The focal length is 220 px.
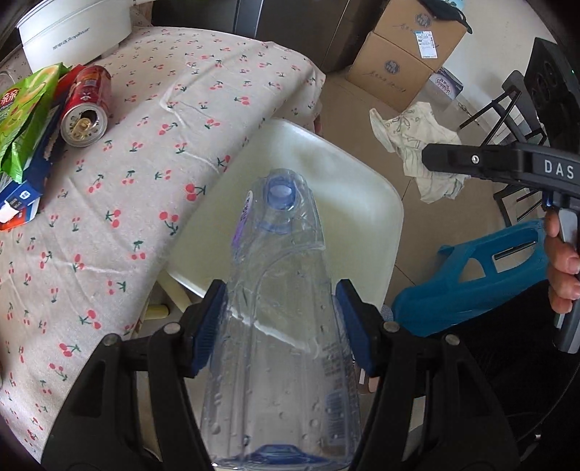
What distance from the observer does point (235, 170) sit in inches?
11.14

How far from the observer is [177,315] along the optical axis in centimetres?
37.8

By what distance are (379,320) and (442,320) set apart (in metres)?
0.443

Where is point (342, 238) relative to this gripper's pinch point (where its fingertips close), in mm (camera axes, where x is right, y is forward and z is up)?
(106, 244, 17)

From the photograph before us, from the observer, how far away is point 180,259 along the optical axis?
0.601 feet

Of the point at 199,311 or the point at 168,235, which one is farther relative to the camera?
the point at 168,235

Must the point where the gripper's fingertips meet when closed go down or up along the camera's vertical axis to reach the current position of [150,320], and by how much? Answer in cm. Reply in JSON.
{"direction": "down", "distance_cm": 14.7}

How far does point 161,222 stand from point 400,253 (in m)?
0.600

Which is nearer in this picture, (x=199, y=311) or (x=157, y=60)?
(x=199, y=311)

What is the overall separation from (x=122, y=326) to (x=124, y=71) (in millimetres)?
309

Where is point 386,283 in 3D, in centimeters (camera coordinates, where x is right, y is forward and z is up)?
(10.9, 20.7, -5.8)

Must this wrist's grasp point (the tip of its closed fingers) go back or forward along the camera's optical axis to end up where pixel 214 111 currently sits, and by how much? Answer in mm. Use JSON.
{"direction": "forward", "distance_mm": 48}

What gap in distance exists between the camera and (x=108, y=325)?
0.103 m

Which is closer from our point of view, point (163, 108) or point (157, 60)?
point (163, 108)

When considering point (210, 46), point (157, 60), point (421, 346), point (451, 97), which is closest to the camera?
point (421, 346)

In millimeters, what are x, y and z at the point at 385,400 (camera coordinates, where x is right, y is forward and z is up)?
(29, 42, -47)

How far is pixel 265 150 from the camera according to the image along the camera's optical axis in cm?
29.5

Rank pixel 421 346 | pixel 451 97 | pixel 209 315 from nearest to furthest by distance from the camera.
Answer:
pixel 421 346
pixel 209 315
pixel 451 97

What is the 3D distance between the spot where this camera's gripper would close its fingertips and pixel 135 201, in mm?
116

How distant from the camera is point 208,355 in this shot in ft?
0.238

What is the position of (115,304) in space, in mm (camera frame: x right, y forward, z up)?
(-105, 108, -49)

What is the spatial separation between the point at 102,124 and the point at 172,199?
114 millimetres

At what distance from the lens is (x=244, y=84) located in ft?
0.661

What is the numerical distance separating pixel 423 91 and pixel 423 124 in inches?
70.36

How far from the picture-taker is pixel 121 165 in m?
0.142

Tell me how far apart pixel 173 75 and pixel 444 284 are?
2.011 ft

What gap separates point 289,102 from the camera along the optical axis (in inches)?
11.07
